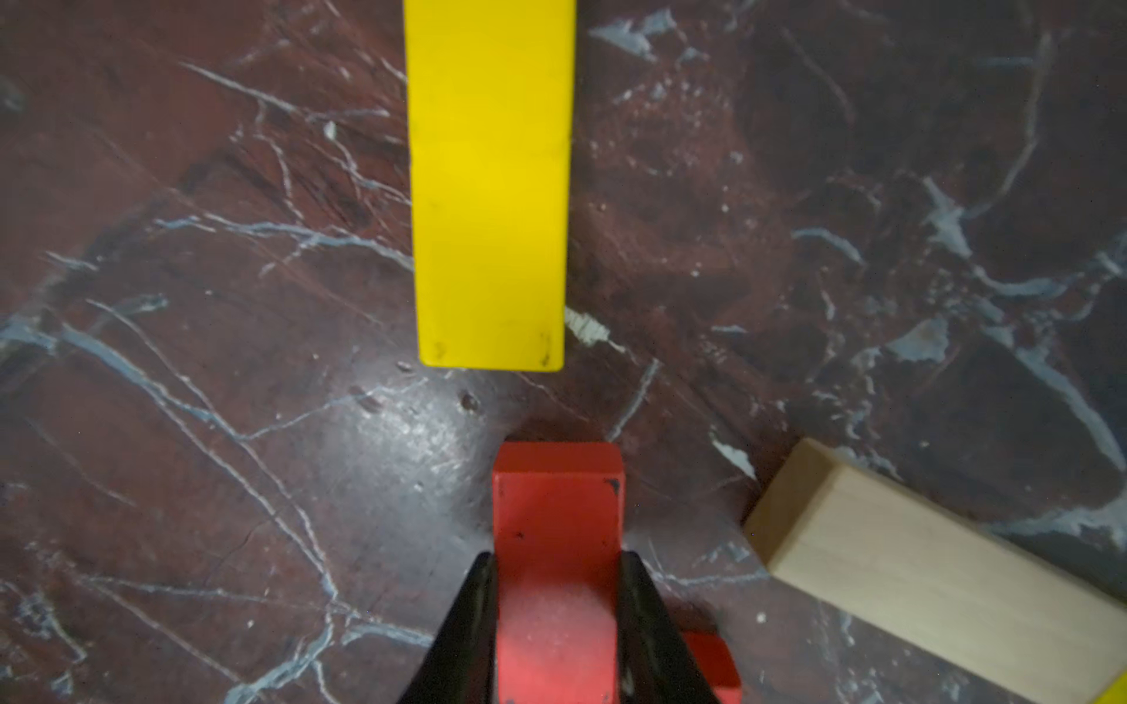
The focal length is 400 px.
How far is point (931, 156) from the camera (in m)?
0.09
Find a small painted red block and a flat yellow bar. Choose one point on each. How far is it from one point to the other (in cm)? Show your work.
Small painted red block: pixel (558, 488), depth: about 8.6 cm
Flat yellow bar: pixel (491, 184), depth: about 7.4 cm
Gap in the image plane: about 5.8 cm
Depth gap = 8.6 - 7.4 = 1.2 cm
Straight-line distance = sqrt(gap in the image plane^2 + depth gap^2) = sqrt(5.8^2 + 1.2^2) = 5.9 cm
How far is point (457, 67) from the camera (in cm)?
6.9
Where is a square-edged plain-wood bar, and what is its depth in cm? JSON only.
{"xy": [914, 565], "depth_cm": 9.0}
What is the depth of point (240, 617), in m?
0.11
